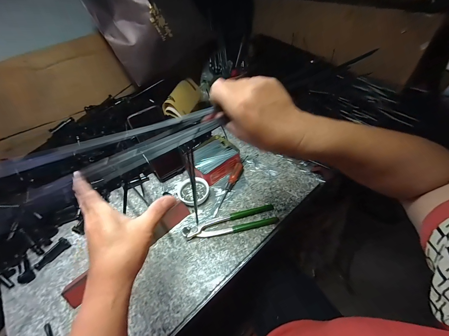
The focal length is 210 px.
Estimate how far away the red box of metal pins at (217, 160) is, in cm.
55.6
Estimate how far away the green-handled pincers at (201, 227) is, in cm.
44.9
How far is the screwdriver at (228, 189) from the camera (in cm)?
50.4
